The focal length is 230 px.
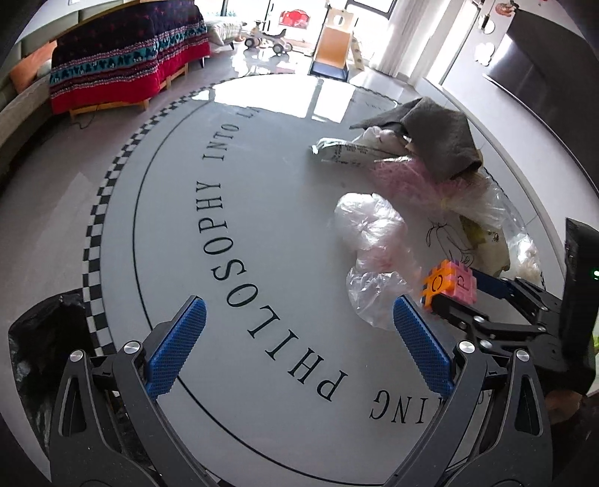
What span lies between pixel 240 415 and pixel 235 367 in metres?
0.034

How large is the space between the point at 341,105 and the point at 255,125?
0.676 feet

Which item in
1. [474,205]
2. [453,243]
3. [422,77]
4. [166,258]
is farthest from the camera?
[422,77]

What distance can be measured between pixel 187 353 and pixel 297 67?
8.283 ft

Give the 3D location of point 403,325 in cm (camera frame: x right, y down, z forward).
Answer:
(4.9, 4.1, 9.7)

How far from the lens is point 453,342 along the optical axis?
0.069 m

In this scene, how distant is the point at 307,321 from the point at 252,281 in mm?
49

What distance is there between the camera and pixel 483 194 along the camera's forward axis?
7.22 inches

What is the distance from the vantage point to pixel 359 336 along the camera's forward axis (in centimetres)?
16.1

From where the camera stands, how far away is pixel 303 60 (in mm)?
2117

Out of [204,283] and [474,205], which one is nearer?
[204,283]

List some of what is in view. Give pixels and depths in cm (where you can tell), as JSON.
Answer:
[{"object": "grey cloth", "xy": [442, 137], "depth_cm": 19.2}, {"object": "black trash bag", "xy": [45, 348]}, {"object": "white wrapper", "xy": [348, 152], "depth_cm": 24.4}, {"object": "crumpled clear plastic bag", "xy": [374, 240]}]

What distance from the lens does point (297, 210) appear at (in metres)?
0.215

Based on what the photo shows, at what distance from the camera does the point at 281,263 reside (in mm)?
181

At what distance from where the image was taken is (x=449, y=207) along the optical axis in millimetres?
212

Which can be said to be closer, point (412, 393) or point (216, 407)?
point (216, 407)

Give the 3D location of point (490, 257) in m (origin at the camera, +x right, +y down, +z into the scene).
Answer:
(0.237, 0.022, 0.218)

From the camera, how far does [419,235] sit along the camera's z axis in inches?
9.39
